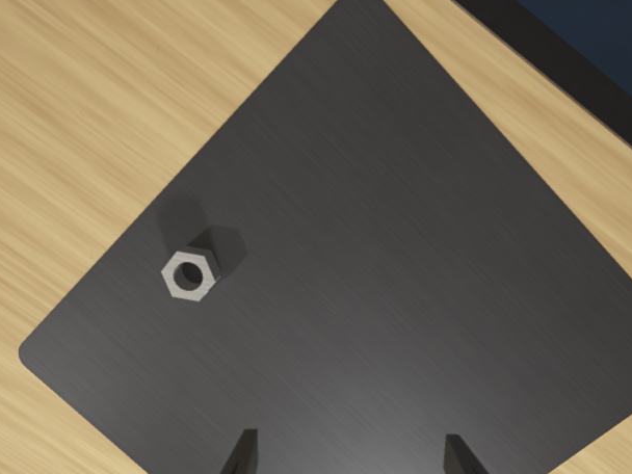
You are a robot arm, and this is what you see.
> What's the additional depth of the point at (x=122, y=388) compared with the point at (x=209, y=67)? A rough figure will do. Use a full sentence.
The depth of the point at (x=122, y=388) exceeds that of the point at (x=209, y=67) by 40 millimetres.
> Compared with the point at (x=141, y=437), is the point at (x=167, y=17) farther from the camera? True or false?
false
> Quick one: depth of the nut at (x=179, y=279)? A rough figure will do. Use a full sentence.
From the lens, the nut at (x=179, y=279) is about 236 millimetres away.
